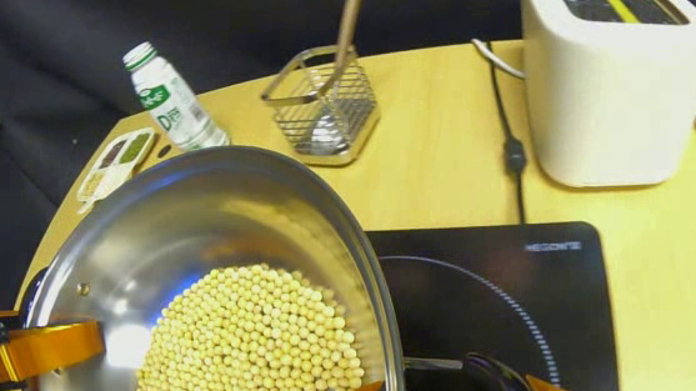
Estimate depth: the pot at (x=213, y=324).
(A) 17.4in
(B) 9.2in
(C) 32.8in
(B) 9.2in
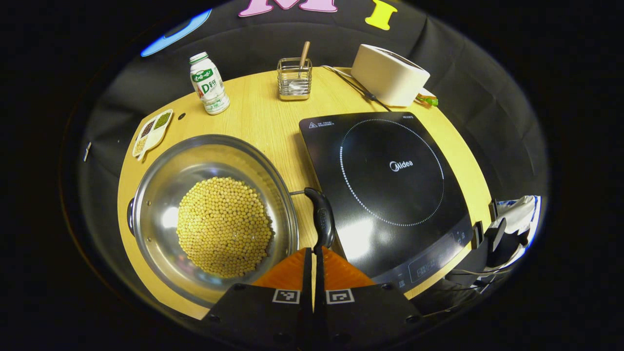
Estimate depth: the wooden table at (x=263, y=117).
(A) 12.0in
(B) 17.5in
(A) 12.0in
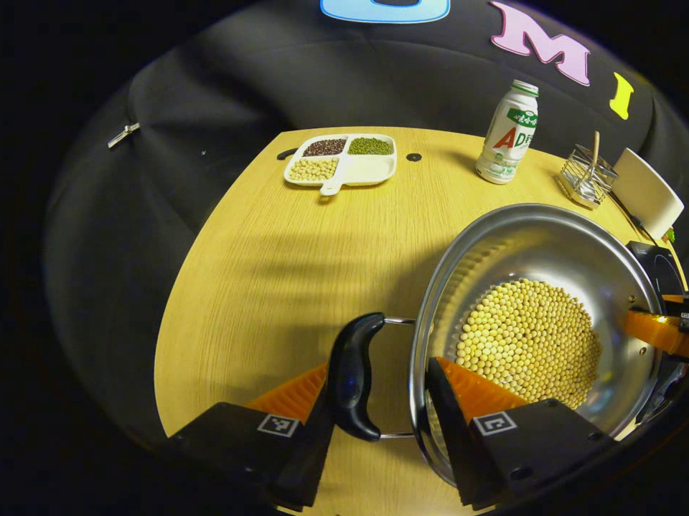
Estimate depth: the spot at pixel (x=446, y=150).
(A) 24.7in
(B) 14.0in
(B) 14.0in
